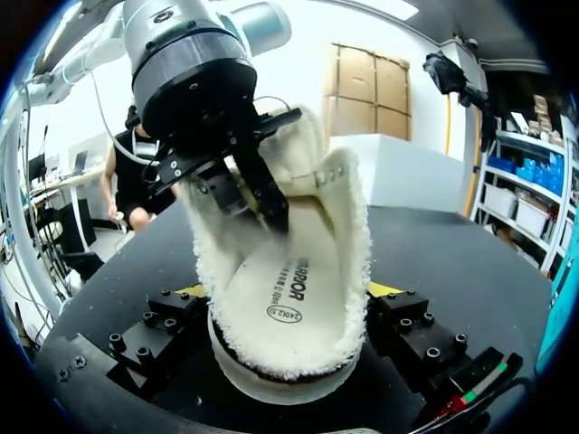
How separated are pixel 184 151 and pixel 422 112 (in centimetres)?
186.1

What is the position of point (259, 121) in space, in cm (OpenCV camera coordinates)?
(-2.3, -7.1, 13.2)

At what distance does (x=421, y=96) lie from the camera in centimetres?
116.4

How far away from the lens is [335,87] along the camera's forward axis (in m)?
1.199

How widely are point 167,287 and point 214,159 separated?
4.12 inches

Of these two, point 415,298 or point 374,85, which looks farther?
point 374,85

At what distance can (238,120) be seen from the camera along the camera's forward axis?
12.2 cm

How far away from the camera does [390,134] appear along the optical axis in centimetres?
134.7

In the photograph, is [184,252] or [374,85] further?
[374,85]

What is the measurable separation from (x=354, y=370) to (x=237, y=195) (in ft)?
0.456

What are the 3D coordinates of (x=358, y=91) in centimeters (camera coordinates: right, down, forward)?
(54.3, -97.0, 121.7)

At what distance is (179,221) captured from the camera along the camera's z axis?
235 millimetres

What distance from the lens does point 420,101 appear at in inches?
46.96

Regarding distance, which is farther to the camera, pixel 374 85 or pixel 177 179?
pixel 374 85

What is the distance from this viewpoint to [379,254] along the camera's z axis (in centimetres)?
19.1

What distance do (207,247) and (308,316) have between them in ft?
0.210

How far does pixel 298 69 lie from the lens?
123.7 cm
